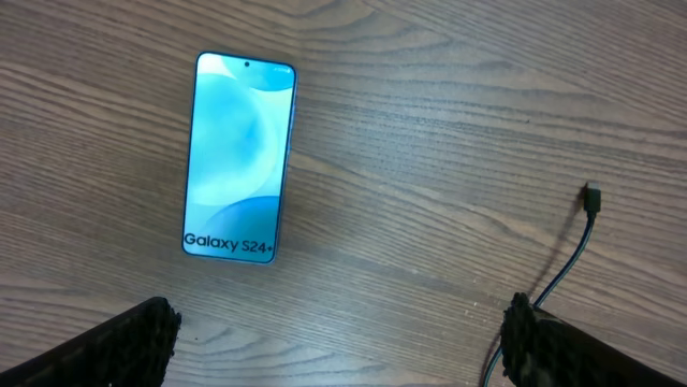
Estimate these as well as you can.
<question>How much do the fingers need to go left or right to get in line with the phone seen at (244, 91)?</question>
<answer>left: 2.9 inches</answer>
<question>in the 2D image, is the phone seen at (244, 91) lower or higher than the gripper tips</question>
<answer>higher</answer>
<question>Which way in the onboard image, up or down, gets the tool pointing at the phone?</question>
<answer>up</answer>
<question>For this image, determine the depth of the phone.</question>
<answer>10.2 inches</answer>
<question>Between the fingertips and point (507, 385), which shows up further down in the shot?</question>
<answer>point (507, 385)</answer>
